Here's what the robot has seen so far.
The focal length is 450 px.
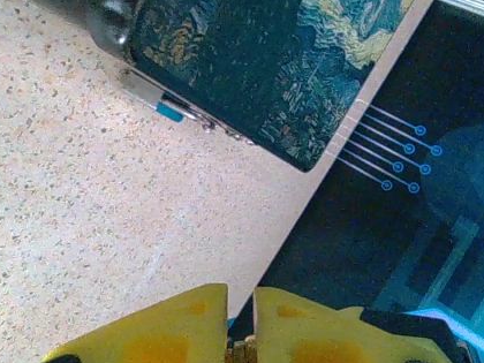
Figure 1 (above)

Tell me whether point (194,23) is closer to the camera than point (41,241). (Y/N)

Y

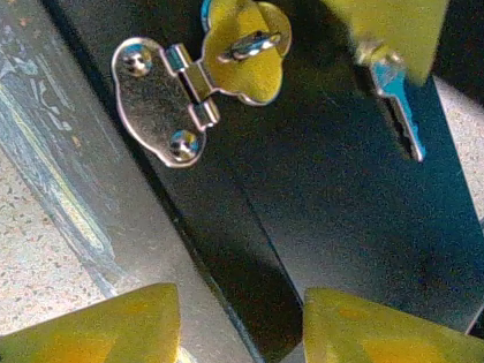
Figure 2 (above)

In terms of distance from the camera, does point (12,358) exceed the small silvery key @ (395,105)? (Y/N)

N

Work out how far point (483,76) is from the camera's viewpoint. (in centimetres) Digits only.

6.3

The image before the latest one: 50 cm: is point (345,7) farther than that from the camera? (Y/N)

N

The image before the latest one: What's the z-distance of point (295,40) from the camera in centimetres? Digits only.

19.8

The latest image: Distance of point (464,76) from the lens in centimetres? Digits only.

6.4

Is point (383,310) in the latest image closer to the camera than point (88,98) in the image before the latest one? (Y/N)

Y

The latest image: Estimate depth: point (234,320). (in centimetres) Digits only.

8.7

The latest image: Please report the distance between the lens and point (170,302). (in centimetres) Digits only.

8.5

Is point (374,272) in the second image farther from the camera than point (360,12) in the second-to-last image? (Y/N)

N

